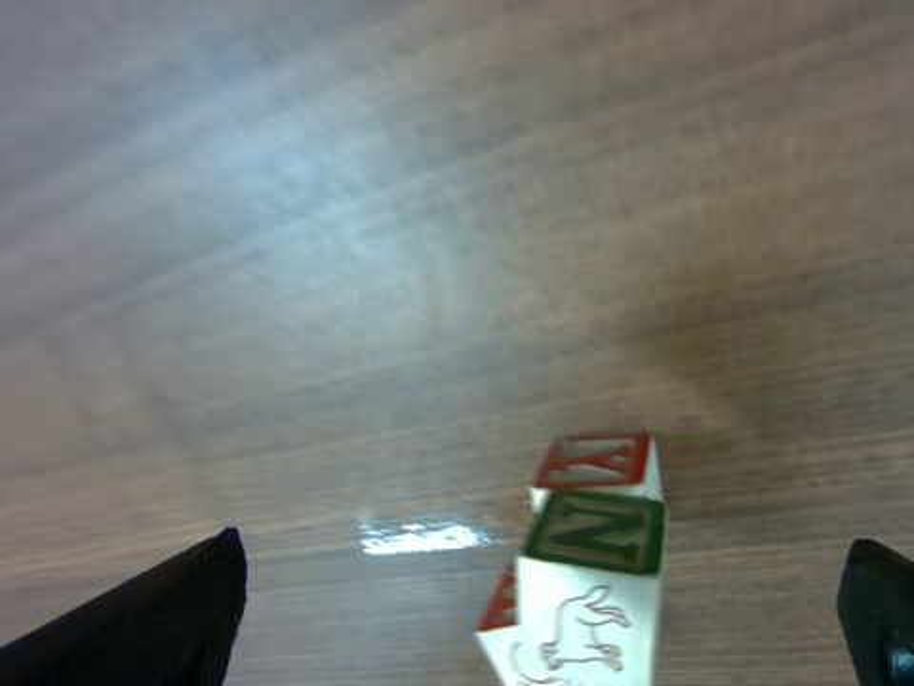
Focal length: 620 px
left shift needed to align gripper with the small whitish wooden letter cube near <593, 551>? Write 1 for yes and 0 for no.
0

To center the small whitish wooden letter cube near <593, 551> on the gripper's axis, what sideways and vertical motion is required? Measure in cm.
Right by 1cm; down by 3cm.

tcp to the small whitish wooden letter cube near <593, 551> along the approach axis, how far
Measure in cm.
About 3cm.

